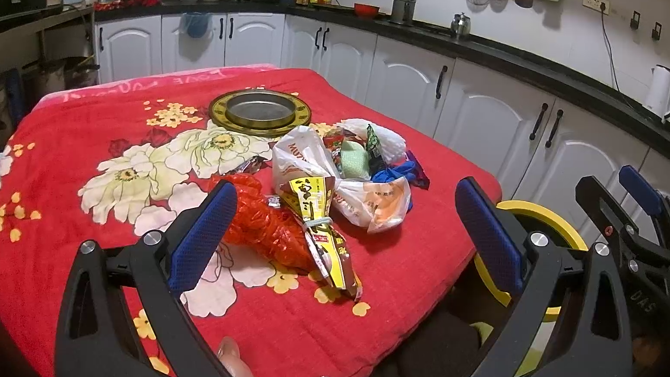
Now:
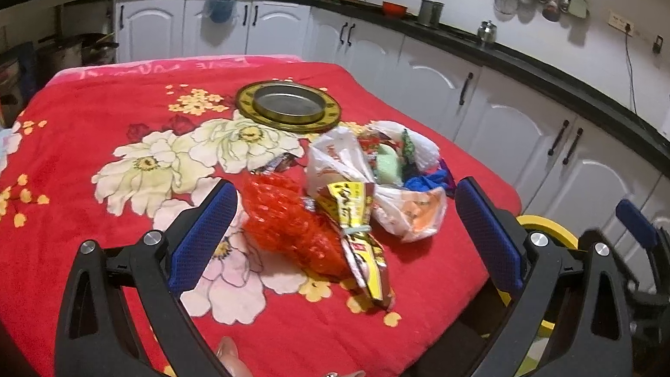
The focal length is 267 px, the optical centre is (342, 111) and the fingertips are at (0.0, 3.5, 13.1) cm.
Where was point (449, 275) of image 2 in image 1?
[420, 264]
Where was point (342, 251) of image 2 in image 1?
[305, 243]
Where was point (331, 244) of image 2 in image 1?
[294, 237]
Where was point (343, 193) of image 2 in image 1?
[304, 188]
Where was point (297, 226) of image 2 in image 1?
[258, 219]
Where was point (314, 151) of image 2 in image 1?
[276, 150]
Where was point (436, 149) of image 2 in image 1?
[403, 141]
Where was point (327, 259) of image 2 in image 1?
[291, 251]
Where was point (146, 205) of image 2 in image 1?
[127, 212]
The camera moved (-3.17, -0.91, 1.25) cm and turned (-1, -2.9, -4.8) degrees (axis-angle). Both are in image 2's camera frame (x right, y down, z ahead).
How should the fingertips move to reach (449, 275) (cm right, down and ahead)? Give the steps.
In image 1: (420, 264)
Lens distortion: too large to triangulate
Estimated depth ≈ 22.8 cm
Right of the camera ≈ 11.5 cm
Down from the camera ≈ 17.5 cm
Offset = (right, down, depth) − fingertips = (11.5, 17.5, 22.8) − (0.0, 3.5, 13.1) = (11.5, 14.0, 9.7) cm
Between the fingers? no
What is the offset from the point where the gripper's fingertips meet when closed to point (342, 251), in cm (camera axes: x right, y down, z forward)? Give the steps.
In image 1: (305, 243)
Lens distortion: too large to triangulate
Estimated depth ≈ 20.9 cm
Right of the camera ≈ 0.0 cm
Down from the camera ≈ 12.2 cm
Offset = (right, down, depth) − fingertips = (0.0, 12.2, 20.9) − (0.0, 3.5, 13.1) = (0.0, 8.7, 7.8) cm
Between the fingers? no
